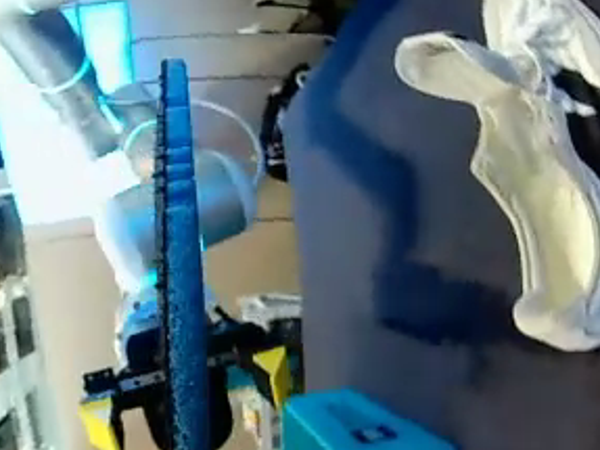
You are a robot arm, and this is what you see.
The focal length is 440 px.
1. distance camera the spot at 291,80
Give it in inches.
71.9 inches.
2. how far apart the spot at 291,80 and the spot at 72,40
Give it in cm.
142.5 centimeters.
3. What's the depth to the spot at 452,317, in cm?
49.6 centimeters.
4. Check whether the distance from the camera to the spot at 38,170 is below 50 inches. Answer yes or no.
No.
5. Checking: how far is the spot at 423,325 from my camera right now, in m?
0.559 meters.
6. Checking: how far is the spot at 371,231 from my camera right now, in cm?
71.0 centimeters.
